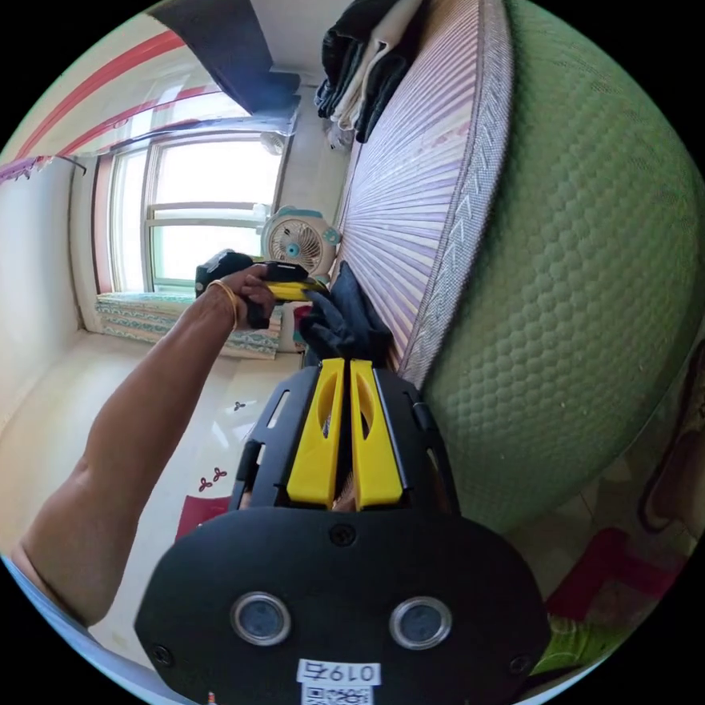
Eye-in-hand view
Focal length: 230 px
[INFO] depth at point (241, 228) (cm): 262.8
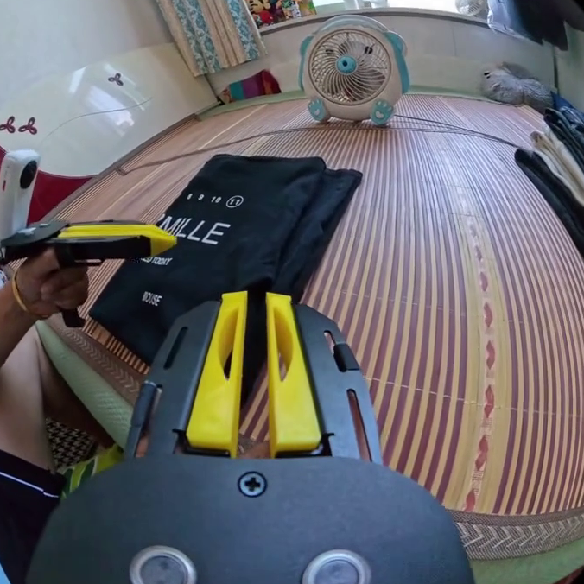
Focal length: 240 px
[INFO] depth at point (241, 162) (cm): 58.2
